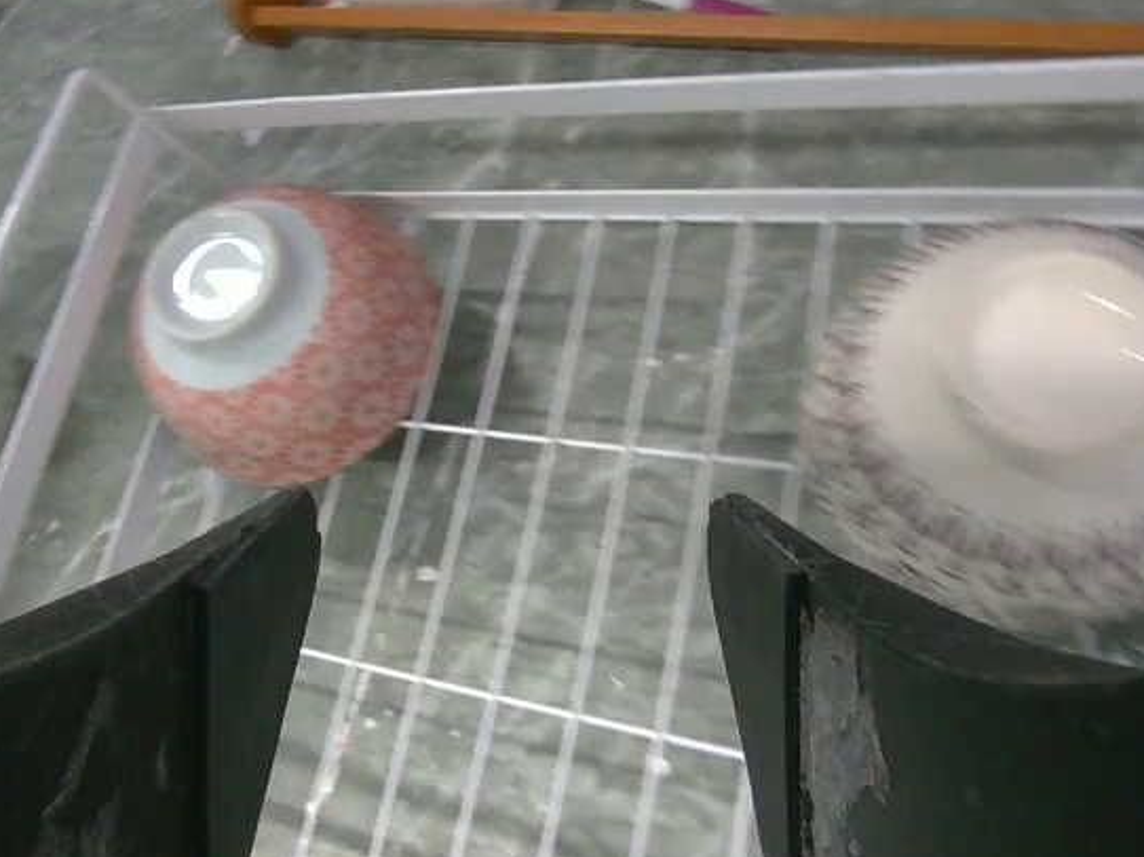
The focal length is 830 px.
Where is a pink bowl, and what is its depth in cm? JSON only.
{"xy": [286, 309], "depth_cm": 26.5}
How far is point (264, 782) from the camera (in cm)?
12.7
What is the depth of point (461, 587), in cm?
32.1
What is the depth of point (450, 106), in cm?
26.0
